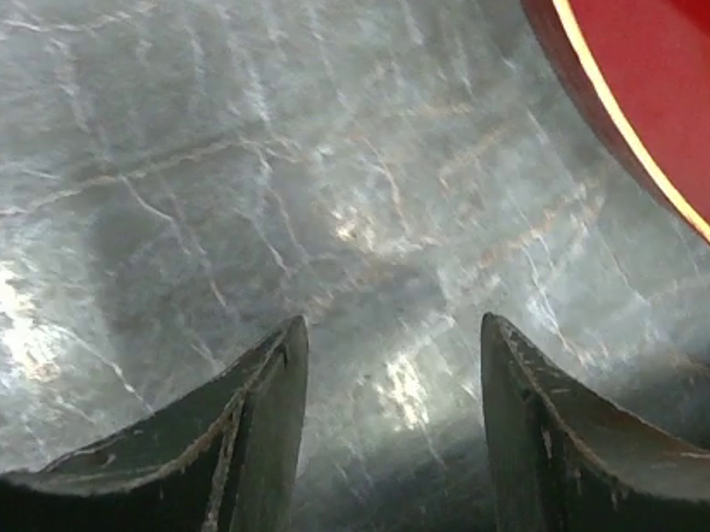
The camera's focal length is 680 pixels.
What depth does the camera see the spot at pixel 476,381 at? -> Estimated at 0.171 meters.
Estimate the camera's range to the spot at pixel 231,241. -> Depth: 0.146 meters.
I'm trying to tell which is farther from the camera, the spot at pixel 126,288 or the spot at pixel 595,142. -> That's the spot at pixel 595,142.
How far does the spot at pixel 378,293 lie from the point of view of this shot? -> 0.158 meters from the camera.
